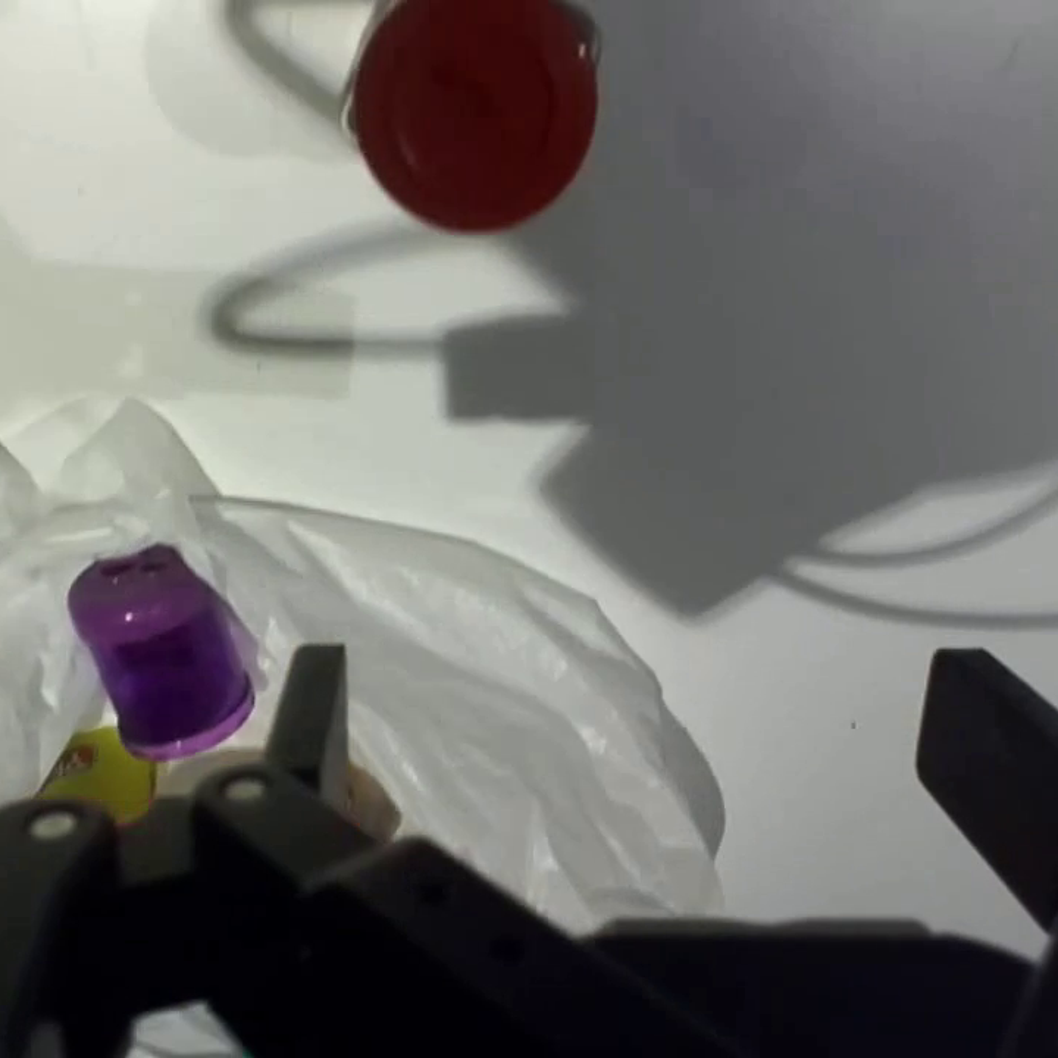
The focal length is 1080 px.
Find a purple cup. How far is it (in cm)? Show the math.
Pixel: (153, 619)
Edges: (126, 556), (206, 748)
Size in the image = sqrt((206 - 126)**2 + (748 - 556)**2) = 208 px
Actual size ~ 6.7 cm
Distance from the camera = focal length * actual size / size in the image = 1080 * 6.7 / 208 = 34.8 cm
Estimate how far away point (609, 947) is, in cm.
9.3
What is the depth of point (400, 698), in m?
0.39
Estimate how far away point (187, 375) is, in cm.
32.9
